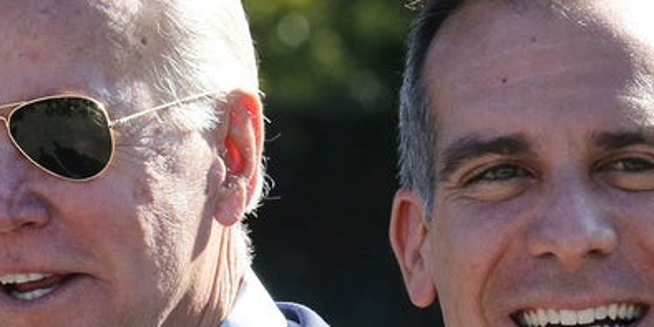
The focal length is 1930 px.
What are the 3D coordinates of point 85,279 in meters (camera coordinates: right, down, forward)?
(-0.45, 0.22, 3.60)

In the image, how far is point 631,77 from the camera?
2924 mm

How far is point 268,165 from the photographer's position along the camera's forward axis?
9.55 metres

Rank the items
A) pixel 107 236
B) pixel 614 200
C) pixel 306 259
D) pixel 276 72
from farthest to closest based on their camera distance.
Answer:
pixel 276 72, pixel 306 259, pixel 107 236, pixel 614 200

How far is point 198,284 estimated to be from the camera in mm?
3731

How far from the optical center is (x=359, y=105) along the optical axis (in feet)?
32.9

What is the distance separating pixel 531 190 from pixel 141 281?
95 centimetres

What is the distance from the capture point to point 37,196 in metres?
3.59

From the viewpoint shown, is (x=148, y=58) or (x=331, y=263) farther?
(x=331, y=263)

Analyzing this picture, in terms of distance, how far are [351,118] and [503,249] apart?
22.2ft

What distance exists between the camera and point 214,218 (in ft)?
12.4

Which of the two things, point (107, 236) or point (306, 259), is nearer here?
point (107, 236)

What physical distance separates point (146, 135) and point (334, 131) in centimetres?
601

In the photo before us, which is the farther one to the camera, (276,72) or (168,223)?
(276,72)

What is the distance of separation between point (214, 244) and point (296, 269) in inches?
220

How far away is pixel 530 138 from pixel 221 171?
101 centimetres

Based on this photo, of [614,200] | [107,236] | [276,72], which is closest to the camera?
[614,200]

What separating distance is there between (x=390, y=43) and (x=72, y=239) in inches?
271

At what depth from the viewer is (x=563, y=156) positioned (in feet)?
9.58

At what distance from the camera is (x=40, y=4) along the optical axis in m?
3.64

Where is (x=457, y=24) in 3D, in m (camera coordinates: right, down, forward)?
(0.21, -0.23, 3.18)

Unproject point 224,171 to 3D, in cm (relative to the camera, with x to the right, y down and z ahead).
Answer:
(-20, 2, 382)

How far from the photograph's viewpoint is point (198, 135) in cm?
376
